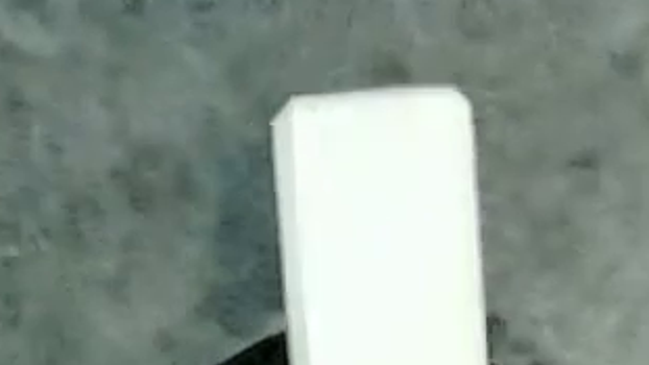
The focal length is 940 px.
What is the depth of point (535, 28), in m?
0.13
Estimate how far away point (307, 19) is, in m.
0.12
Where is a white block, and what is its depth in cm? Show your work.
Location: (374, 247)
Edge pixels: (289, 341), (485, 329)
Span in the image = sqrt((485 - 289)^2 + (341 - 329)^2) = 196 px
Actual span: about 2.3 cm
Depth = focal length * actual span / span in the image = 940 * 2.3 / 196 = 11.0 cm
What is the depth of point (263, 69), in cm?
12.7
